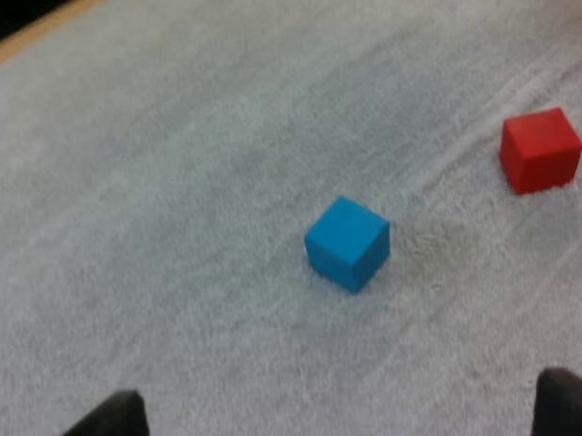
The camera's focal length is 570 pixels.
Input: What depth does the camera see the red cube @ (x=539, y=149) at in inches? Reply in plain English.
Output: The camera sees the red cube @ (x=539, y=149) at a depth of 14.8 in.
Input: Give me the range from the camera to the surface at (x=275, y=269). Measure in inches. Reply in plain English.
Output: The z-distance from the camera to the surface at (x=275, y=269) is 16.4 in.
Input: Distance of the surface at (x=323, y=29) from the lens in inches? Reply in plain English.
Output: The distance from the camera to the surface at (x=323, y=29) is 21.1 in.
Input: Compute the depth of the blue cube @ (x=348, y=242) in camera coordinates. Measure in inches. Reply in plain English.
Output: The distance between the camera and the blue cube @ (x=348, y=242) comes out to 14.3 in.
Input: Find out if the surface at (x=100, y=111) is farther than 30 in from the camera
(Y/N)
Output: N
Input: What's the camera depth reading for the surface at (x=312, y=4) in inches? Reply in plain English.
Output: The surface at (x=312, y=4) lies at roughly 21.9 in from the camera.
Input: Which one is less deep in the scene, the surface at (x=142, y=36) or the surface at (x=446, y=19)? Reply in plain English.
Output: Between the surface at (x=142, y=36) and the surface at (x=446, y=19), the one more in the foreground is the surface at (x=446, y=19).
